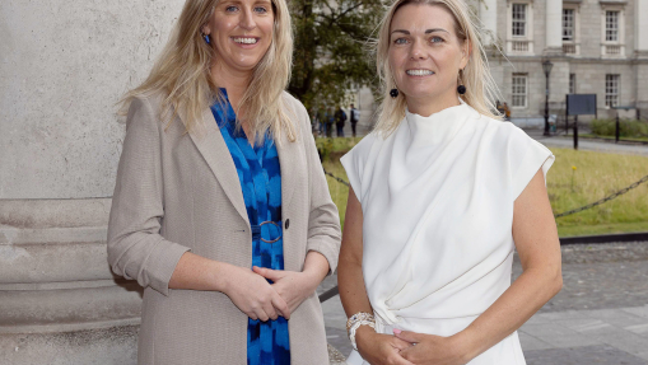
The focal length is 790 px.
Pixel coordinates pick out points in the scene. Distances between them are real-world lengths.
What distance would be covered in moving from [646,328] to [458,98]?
15.8 ft

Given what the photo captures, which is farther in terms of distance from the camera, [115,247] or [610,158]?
[610,158]

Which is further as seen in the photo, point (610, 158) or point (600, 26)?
point (600, 26)

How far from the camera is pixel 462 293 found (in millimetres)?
1950

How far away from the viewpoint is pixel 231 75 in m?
2.34

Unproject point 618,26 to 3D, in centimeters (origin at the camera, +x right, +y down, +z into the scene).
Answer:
(1839, -979, 4914)

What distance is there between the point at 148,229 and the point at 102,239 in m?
0.80

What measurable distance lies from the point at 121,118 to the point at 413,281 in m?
1.37

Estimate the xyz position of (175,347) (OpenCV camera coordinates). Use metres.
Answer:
(-0.40, 0.45, 2.14)

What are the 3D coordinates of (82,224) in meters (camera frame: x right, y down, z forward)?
(-0.86, 0.15, 2.84)

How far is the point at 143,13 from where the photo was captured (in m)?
2.88

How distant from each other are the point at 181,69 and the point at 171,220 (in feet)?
1.44

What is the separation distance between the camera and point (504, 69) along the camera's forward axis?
148 ft

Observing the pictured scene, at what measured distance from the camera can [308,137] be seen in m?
2.48

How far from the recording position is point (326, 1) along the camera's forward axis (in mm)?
19183

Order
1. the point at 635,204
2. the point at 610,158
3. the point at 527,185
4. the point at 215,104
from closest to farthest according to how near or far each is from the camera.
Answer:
the point at 527,185
the point at 215,104
the point at 635,204
the point at 610,158

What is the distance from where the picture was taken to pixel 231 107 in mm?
2301

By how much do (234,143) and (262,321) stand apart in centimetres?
51

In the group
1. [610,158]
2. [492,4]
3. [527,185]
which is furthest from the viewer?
[492,4]

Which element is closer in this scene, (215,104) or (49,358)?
(215,104)

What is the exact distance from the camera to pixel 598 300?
745cm

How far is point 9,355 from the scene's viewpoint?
2719 mm

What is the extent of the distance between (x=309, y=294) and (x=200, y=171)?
47cm
